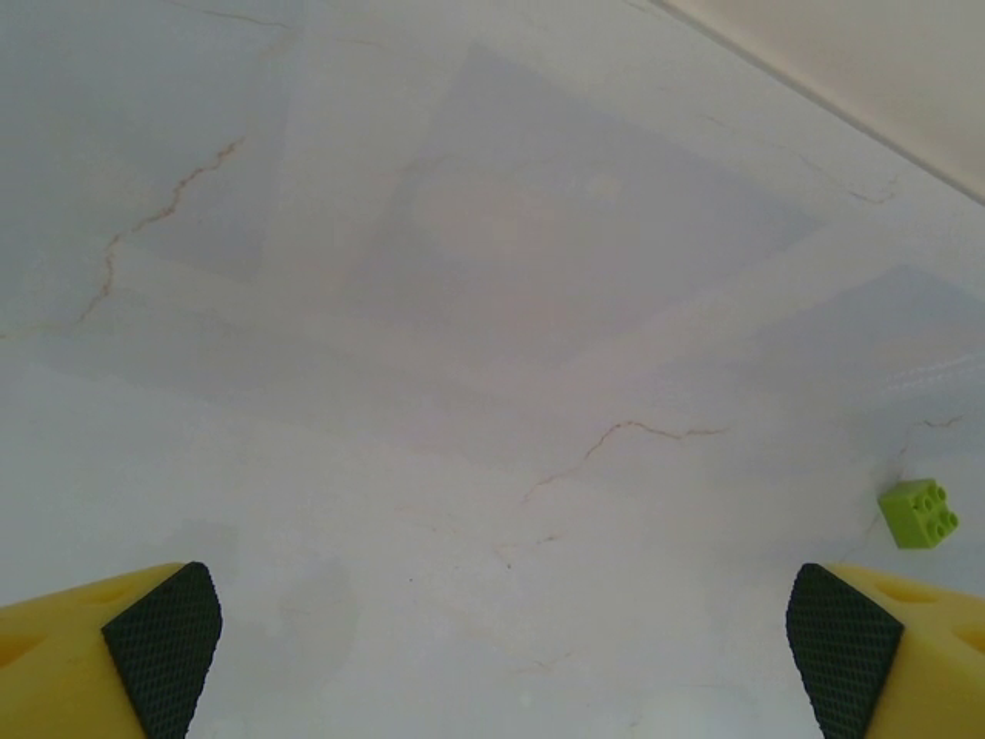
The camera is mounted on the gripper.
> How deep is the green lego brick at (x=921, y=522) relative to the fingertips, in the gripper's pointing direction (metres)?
0.206 metres
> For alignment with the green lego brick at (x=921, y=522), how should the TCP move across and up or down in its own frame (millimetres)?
right 244 millimetres / down 158 millimetres
